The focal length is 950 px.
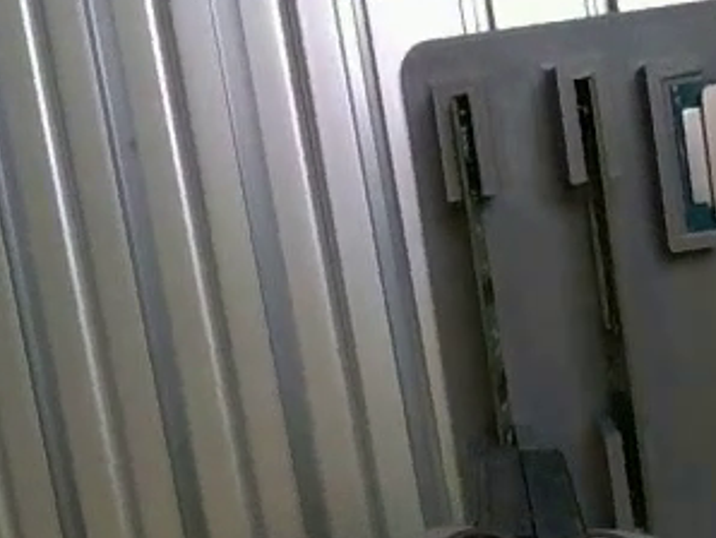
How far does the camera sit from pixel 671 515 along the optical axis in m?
0.301

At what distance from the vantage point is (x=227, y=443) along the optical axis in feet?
1.049

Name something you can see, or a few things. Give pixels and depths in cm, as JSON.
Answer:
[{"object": "ram", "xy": [474, 248], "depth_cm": 28.2}, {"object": "like strip", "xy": [599, 267], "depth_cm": 28.4}]

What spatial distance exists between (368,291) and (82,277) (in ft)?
0.309

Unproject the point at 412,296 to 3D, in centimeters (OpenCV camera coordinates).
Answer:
(1.8, 0.9, 31.0)

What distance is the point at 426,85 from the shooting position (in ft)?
0.969

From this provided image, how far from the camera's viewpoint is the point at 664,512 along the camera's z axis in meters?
0.301

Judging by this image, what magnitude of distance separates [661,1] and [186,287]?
179 millimetres

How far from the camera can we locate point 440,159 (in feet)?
0.975

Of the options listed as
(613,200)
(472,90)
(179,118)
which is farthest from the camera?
(179,118)

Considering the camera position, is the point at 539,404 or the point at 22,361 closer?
the point at 539,404

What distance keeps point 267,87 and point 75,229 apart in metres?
0.079

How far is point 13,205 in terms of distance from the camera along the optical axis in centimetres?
32.1

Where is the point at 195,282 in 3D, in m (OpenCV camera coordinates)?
(-0.052, 0.004, 0.316)

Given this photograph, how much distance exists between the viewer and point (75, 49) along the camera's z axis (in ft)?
1.022

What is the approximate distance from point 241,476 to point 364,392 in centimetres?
4.9

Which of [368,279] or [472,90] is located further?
[368,279]

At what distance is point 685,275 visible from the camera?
0.958 ft
